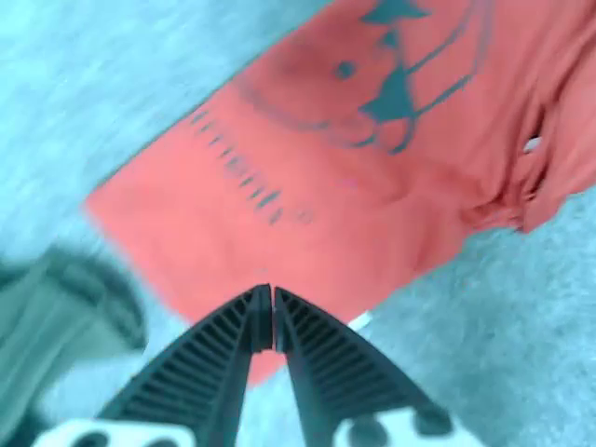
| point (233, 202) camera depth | 24 centimeters |
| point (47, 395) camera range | 27 centimeters |
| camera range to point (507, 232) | 23 centimeters |
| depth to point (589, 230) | 22 centimeters |
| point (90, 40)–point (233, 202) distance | 12 centimeters |
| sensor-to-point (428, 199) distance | 23 centimeters |
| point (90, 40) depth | 23 centimeters |
